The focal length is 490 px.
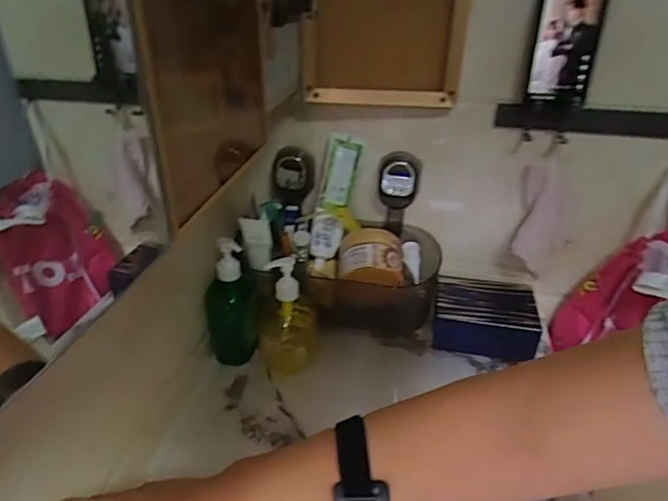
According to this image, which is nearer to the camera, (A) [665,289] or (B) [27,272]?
(A) [665,289]

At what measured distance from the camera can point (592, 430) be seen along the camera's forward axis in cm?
28.7

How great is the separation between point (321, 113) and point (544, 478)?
568 mm

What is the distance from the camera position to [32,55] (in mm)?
757

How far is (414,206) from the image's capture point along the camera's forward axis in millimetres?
781

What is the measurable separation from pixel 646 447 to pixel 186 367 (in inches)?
24.38

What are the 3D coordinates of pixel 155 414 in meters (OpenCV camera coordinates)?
(-0.268, 0.246, 0.736)

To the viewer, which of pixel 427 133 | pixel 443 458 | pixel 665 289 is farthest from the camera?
pixel 427 133

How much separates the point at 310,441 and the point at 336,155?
1.641 ft

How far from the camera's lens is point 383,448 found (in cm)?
32.4

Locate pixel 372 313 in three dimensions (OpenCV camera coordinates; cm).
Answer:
(5.9, 9.7, 75.9)

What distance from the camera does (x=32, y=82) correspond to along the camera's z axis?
80.3cm

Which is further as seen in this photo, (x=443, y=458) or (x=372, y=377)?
(x=372, y=377)

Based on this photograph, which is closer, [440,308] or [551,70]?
[551,70]

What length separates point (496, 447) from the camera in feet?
0.997

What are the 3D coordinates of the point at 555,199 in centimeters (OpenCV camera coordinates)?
(32.6, -7.5, 72.3)

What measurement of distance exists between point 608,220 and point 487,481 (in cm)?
56.7

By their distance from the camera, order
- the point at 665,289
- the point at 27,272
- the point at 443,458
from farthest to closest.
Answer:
the point at 27,272, the point at 665,289, the point at 443,458

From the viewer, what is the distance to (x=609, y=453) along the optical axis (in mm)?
285

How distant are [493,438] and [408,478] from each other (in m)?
0.061

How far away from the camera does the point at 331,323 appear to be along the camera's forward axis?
0.767 metres

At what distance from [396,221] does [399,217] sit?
0.015 m

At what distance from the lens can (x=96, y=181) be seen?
36.31 inches
